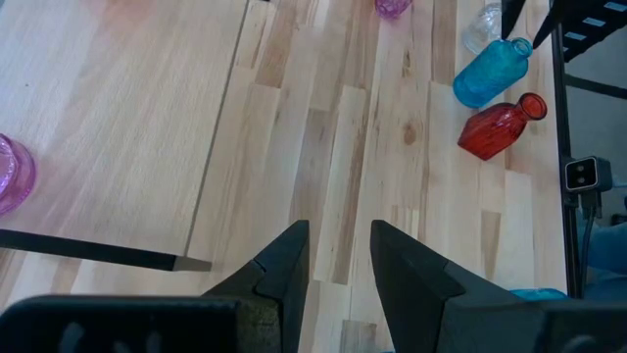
State the distance between the gripper fingertips and the red vase at pixel (495, 126). Report lengths in inches. Return JSON. -> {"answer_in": 15.7}
State the distance between the gripper fingertips and the ribbed pink vase at pixel (18, 173). Report lengths in inches. Return JSON. -> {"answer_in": 9.9}
